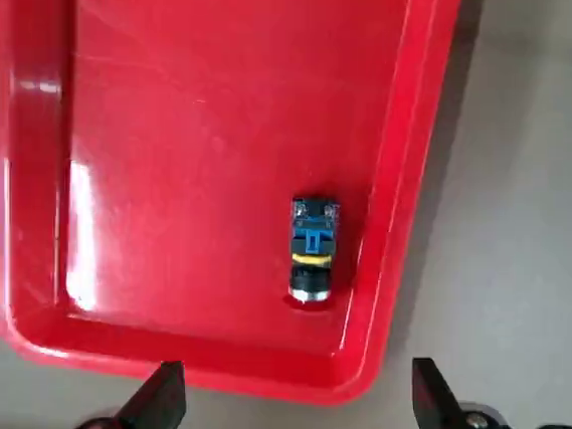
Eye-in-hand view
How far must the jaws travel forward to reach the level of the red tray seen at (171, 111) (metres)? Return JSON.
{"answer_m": 0.117}
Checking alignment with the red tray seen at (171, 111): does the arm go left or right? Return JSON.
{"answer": "left"}
